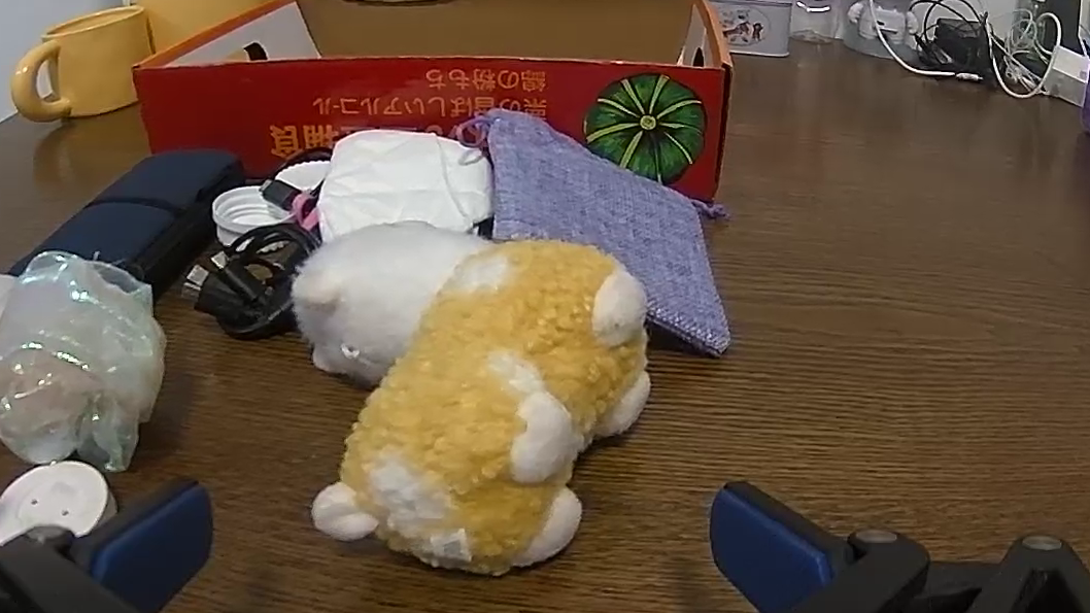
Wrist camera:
**If the image is split into two equal columns numbered 0 and 1 from the right, which holds the white disc seen at (52, 506), column 1 or column 0?**
Column 1.

**After a horizontal flip of the image, would the white packet seen at (407, 181) sit on the right side of the purple pouch seen at (603, 223)?**
Yes.

**If the image is read out row by row starting from the top, is the white packet seen at (407, 181) reached before the white disc seen at (52, 506)?**
Yes.

**If the purple pouch seen at (603, 223) slid steadily rightward across the picture while the white disc seen at (52, 506) stayed put, would their side-to-side gap shrink at first?**
No.

